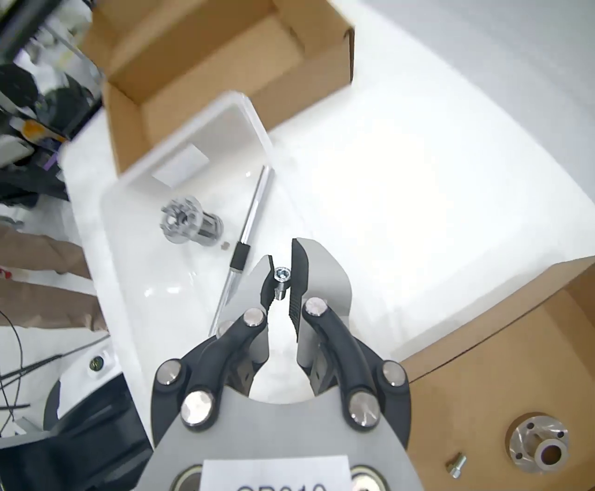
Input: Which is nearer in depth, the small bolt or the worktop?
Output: small bolt
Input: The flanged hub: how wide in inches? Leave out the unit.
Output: 2.0
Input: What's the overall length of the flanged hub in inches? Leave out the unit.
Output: 2.8
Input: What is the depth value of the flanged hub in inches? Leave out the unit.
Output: 10.3
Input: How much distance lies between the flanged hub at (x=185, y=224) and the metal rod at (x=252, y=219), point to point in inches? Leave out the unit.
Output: 3.1
